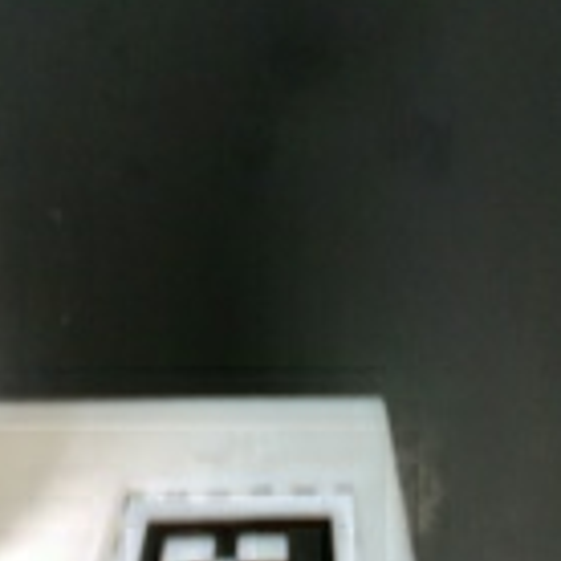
From the look of it, the spot at pixel (355,67) is 12.6 cm from the camera.
The spot at pixel (355,67) and the spot at pixel (319,6) are 1.0 cm apart.
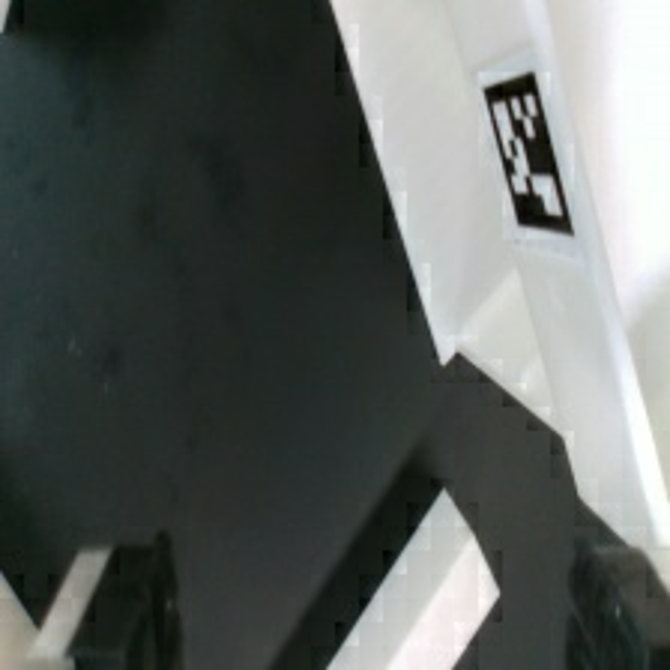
From the look of it, the tagged wall at (533,151) is 9.5 cm from the camera.
The housing at (456,569) and the tagged wall at (533,151) are 12.6 cm apart.
